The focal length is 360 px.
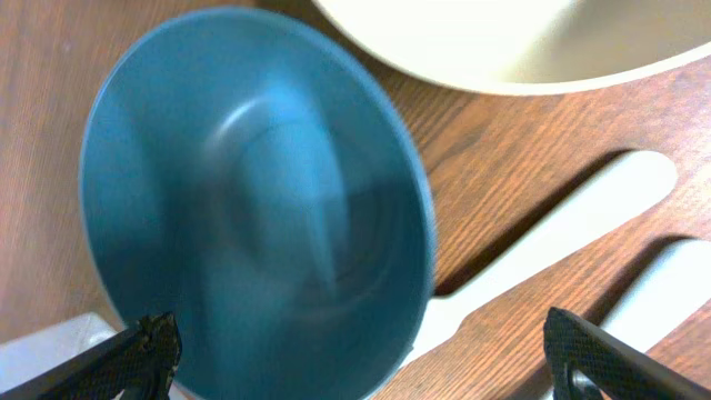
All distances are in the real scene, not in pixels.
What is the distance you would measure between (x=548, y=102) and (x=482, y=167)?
0.04m

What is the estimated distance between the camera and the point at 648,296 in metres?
0.15

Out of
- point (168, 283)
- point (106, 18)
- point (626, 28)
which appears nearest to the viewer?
point (626, 28)

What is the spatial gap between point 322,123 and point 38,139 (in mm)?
248

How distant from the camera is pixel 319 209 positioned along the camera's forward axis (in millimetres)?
199

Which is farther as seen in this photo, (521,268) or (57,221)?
(57,221)

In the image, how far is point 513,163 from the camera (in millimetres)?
161

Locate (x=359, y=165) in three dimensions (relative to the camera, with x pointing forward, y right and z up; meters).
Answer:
(0.185, 0.004, 0.017)

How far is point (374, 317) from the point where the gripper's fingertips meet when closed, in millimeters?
83

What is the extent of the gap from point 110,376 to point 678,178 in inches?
7.67

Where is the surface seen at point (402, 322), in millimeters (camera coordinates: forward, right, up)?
(138, 19, -48)

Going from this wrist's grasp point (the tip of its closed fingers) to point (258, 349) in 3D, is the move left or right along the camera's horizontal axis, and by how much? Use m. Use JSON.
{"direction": "left", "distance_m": 0.049}

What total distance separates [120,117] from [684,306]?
0.25 metres

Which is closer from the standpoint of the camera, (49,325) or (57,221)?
(57,221)

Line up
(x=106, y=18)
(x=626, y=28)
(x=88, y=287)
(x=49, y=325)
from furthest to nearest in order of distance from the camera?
(x=49, y=325)
(x=88, y=287)
(x=106, y=18)
(x=626, y=28)

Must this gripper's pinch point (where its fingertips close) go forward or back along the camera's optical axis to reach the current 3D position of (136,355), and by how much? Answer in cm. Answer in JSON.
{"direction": "back", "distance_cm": 1.7}

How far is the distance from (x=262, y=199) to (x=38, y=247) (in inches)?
9.39

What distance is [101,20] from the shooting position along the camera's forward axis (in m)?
0.23

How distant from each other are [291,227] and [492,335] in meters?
0.12

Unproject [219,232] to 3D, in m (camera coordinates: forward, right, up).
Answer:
(0.219, -0.081, -0.021)

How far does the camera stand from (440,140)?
0.17 meters

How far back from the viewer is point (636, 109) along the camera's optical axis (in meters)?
0.14

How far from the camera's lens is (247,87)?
183 mm

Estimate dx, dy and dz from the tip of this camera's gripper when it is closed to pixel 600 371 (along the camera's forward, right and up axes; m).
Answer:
(-0.022, 0.051, -0.001)

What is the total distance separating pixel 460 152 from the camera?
6.62 inches

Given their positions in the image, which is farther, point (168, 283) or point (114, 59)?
point (114, 59)

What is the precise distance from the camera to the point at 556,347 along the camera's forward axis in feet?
0.29
